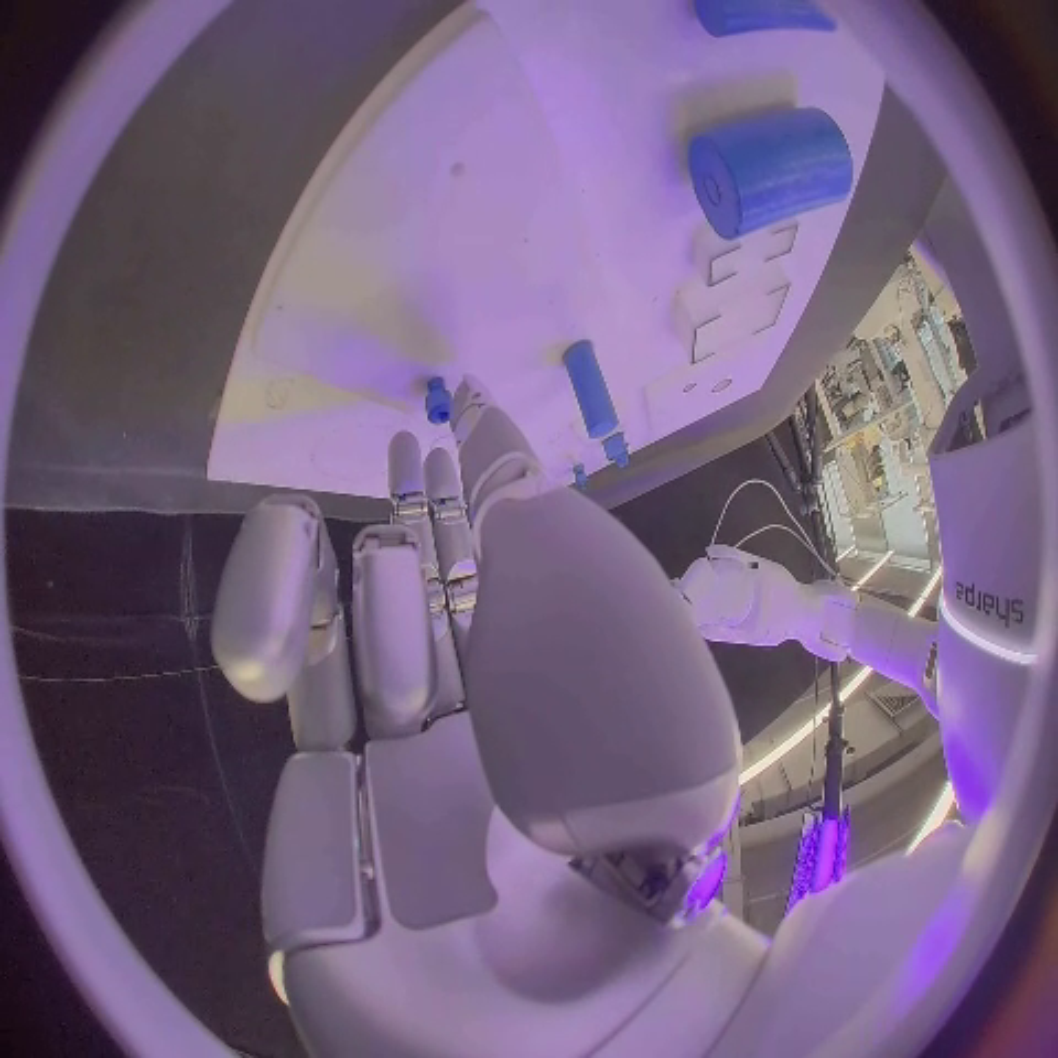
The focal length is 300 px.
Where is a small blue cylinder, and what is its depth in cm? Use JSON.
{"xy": [583, 364], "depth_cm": 14.1}
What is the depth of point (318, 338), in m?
0.100
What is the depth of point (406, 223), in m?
0.076
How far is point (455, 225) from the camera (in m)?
0.083
